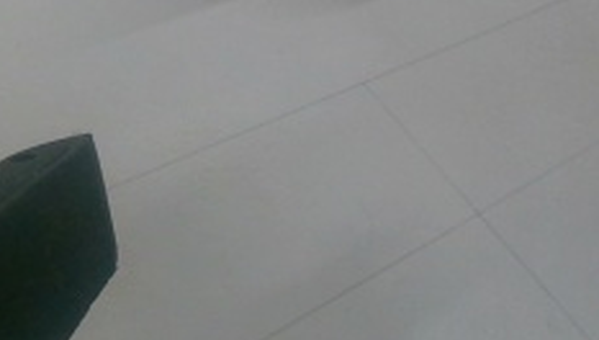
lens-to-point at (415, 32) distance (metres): 0.32
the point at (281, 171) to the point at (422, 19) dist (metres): 0.14
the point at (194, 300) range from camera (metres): 0.22
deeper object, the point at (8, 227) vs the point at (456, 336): point at (456, 336)
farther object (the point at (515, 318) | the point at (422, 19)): point at (422, 19)
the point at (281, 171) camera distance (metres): 0.26
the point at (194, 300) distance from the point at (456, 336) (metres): 0.10
